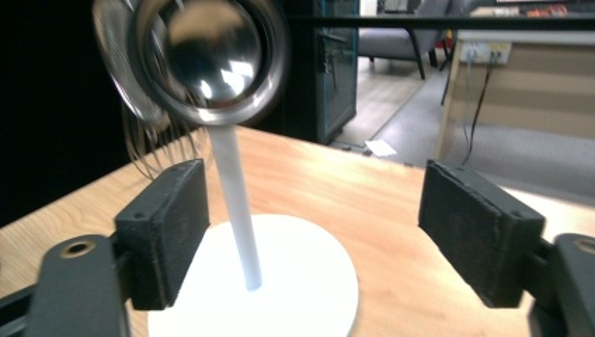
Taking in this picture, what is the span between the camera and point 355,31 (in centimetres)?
190.7

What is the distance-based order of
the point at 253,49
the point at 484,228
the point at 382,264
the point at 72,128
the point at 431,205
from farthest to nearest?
the point at 72,128 > the point at 382,264 > the point at 253,49 > the point at 431,205 > the point at 484,228

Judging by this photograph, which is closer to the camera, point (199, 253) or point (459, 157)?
point (199, 253)

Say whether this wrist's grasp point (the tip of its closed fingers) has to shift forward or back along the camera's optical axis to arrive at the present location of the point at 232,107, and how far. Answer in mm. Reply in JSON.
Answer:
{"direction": "forward", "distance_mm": 83}

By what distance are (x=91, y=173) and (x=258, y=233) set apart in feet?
3.46

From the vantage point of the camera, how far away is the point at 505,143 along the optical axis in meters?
1.88

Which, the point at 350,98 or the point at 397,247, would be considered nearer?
the point at 397,247

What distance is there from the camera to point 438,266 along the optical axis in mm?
329

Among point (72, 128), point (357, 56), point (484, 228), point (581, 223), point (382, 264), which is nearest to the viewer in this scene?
point (484, 228)

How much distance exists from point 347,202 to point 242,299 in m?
0.20

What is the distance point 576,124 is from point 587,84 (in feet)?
0.53

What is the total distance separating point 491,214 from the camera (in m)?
0.07

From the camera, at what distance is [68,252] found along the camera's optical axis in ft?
0.21

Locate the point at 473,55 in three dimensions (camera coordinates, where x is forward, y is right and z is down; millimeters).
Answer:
(1277, 746, -476)

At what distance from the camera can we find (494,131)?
2.03 meters

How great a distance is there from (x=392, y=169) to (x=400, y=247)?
17.4cm

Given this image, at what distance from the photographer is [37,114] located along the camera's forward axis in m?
0.96

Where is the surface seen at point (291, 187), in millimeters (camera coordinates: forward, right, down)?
(471, -8, 30)

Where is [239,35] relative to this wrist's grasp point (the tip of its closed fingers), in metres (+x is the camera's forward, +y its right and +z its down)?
(0.067, -0.043, -0.084)

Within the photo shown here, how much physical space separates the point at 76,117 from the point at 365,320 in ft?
3.86

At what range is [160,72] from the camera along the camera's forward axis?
177mm

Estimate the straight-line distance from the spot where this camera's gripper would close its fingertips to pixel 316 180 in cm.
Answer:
37.0

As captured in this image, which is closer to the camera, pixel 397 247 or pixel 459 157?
pixel 397 247

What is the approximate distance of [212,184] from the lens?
1.610ft

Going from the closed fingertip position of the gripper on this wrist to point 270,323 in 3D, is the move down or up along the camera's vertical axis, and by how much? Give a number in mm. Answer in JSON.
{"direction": "down", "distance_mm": 134}

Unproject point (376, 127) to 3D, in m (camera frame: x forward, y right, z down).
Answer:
(2.250, 0.590, -0.304)

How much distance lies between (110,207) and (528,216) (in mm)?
514
